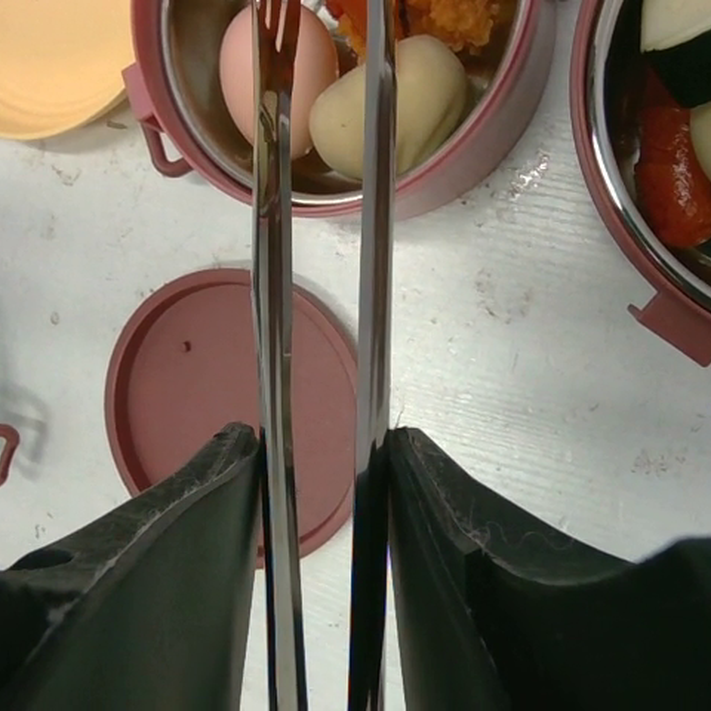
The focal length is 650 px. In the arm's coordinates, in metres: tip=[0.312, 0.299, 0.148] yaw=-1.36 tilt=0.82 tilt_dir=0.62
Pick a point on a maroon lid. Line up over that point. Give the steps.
Maroon lid: pixel (184, 388)
Going straight down, the gripper lands at: (451, 356)
Gap right in the picture ≈ -0.134 m
Gap up in the picture ≈ -0.024 m
Picture right, in the arm's axes = (cos(yaw), sin(yaw)) = (cos(-1.36), sin(-1.36)) = (0.209, -0.978)
Picture up, in the arm's axes = (-sin(yaw), cos(yaw)) = (0.978, 0.209)
Move = gap right * picture right + gap up * picture up = -0.134 * (0.209, -0.978) + (-0.024) * (0.978, 0.209) = (-0.051, 0.126) m
Goal = tip + move = (0.312, 0.299) + (-0.051, 0.126) = (0.261, 0.425) m
Length of the move = sqrt((-0.051)^2 + 0.126^2) = 0.136 m
Lined up before the move (within 0.02 m)? 0.136 >= 0.02, so no
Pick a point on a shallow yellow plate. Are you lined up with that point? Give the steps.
Shallow yellow plate: pixel (18, 62)
Going straight down, the gripper lands at: (451, 356)
Gap right in the picture ≈ -0.228 m
Gap up in the picture ≈ 0.143 m
Picture right, in the arm's axes = (cos(yaw), sin(yaw)) = (cos(-1.36), sin(-1.36)) = (0.209, -0.978)
Picture up, in the arm's axes = (-sin(yaw), cos(yaw)) = (0.978, 0.209)
Move = gap right * picture right + gap up * picture up = -0.228 * (0.209, -0.978) + 0.143 * (0.978, 0.209) = (0.092, 0.253) m
Goal = tip + move = (0.312, 0.299) + (0.092, 0.253) = (0.404, 0.552) m
Length of the move = sqrt(0.092^2 + 0.253^2) = 0.269 m
Lined up (within 0.02 m)? 0.269 >= 0.02, so no
